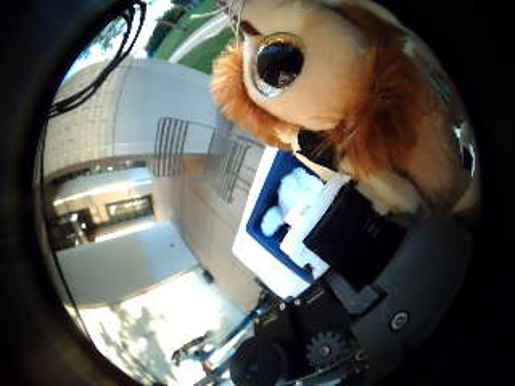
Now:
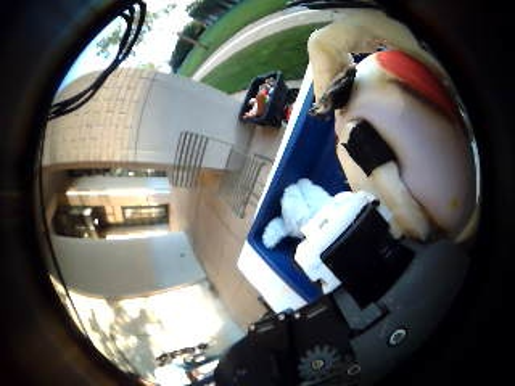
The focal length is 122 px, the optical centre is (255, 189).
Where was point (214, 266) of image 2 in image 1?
[206, 252]
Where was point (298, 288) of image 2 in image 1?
[300, 272]
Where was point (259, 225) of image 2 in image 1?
[258, 215]
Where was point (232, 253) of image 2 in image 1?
[223, 238]
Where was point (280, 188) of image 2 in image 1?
[277, 179]
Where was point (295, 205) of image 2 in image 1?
[292, 194]
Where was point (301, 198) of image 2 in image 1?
[298, 188]
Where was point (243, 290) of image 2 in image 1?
[236, 272]
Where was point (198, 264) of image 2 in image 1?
[189, 252]
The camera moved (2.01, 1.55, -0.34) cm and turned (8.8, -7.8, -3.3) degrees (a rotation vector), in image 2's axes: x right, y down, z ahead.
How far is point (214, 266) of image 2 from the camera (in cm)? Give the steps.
Same point in image 1: (206, 252)
Lens distortion: too large to triangulate
Depth by eye: about 224.3 cm
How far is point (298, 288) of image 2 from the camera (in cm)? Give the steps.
Same point in image 1: (300, 272)
Lens distortion: too large to triangulate
Depth by eye: about 13.3 cm
